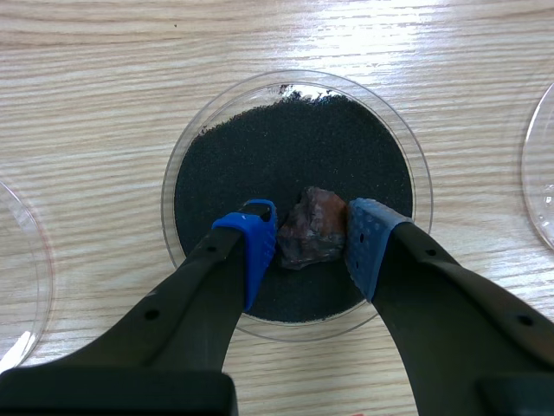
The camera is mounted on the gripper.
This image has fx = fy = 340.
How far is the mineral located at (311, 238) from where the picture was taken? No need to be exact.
Around 14 centimeters.
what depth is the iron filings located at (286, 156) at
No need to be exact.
The camera is 12 centimeters from the iron filings located at (286, 156).
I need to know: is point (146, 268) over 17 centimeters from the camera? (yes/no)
No
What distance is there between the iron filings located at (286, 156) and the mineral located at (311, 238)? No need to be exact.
About 3 centimeters.
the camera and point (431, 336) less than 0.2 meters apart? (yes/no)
Yes
